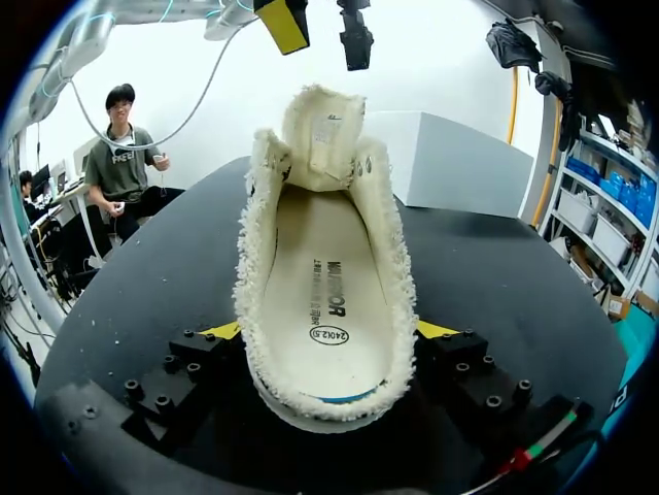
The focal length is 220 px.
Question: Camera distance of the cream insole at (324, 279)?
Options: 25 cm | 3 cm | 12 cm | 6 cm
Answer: 12 cm

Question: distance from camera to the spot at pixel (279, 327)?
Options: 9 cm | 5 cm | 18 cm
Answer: 9 cm

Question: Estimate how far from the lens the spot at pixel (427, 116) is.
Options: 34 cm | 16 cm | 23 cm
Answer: 23 cm

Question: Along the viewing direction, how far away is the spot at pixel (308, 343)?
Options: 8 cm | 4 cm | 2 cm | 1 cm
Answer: 8 cm

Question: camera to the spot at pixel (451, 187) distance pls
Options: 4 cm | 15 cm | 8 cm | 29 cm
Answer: 29 cm

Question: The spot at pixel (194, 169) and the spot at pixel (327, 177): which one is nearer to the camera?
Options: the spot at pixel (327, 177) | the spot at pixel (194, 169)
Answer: the spot at pixel (327, 177)

